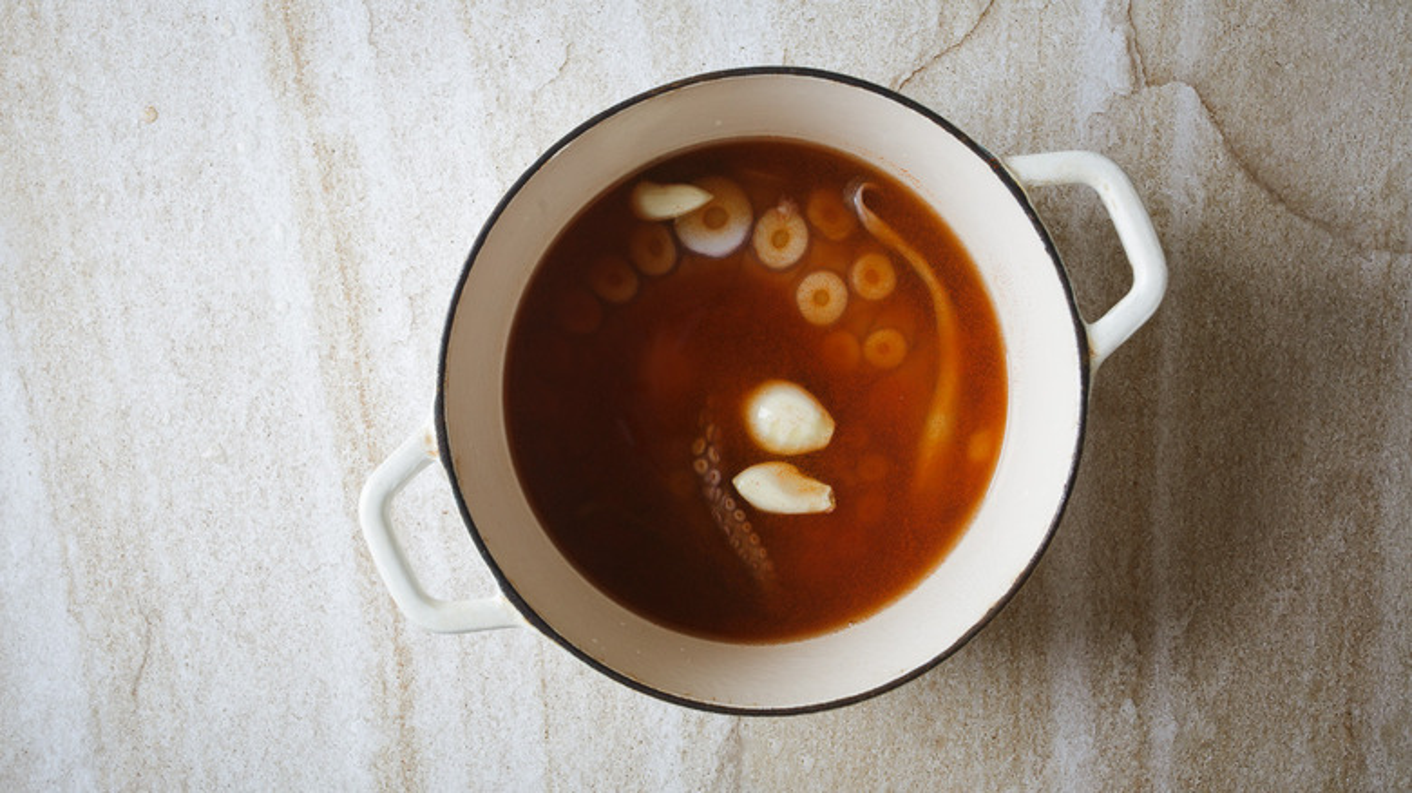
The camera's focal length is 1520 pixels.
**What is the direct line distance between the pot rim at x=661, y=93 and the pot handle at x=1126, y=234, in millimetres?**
about 171mm

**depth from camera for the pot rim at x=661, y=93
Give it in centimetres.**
about 53.4cm

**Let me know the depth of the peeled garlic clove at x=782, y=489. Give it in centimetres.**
about 58.9cm

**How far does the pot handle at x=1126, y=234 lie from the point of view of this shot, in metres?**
about 0.534m

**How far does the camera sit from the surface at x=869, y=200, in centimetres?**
about 58.9cm

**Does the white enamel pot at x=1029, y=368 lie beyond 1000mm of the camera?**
no

